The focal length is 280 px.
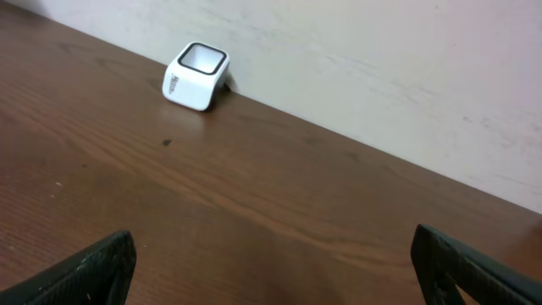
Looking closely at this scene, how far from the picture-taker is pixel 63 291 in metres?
0.063

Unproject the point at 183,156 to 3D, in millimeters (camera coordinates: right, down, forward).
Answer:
(-118, 7, 381)

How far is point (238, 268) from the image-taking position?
26.8cm

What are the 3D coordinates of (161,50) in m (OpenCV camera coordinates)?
(-0.237, -0.224, 0.606)

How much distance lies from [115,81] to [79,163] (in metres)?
0.232

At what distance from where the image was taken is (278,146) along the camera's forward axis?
0.486 metres

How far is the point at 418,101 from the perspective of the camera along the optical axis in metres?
0.538

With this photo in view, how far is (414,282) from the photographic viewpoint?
324mm

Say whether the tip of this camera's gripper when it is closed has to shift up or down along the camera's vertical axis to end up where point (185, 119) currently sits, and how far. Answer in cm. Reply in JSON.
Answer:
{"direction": "up", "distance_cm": 8.8}

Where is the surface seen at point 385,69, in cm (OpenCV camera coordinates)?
(22.4, -15.6, 52.3)

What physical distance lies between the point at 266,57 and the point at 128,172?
1.187 ft

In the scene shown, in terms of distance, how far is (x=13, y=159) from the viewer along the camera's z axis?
28.6 centimetres

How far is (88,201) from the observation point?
274 mm

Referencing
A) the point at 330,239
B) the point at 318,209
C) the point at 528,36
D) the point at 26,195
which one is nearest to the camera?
the point at 26,195

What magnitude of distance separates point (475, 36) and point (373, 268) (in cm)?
43.2

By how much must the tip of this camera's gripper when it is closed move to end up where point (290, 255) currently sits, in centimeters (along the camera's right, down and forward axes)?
(2.5, 7.9, 20.6)

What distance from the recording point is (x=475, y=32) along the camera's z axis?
0.463 meters

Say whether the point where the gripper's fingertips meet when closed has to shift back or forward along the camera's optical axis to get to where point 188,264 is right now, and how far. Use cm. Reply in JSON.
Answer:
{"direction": "forward", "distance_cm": 15.9}

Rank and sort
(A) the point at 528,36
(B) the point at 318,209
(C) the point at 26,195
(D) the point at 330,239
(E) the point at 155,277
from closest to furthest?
1. (E) the point at 155,277
2. (C) the point at 26,195
3. (D) the point at 330,239
4. (B) the point at 318,209
5. (A) the point at 528,36

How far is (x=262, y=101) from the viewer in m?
0.613

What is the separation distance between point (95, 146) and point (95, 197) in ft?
0.289

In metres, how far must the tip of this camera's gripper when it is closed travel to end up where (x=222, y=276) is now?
0.185

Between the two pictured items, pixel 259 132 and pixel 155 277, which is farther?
pixel 259 132

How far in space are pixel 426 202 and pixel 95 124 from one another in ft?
1.808

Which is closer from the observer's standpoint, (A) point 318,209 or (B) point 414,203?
(A) point 318,209

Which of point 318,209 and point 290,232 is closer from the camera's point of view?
point 290,232

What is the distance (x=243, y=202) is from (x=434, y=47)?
0.435 meters
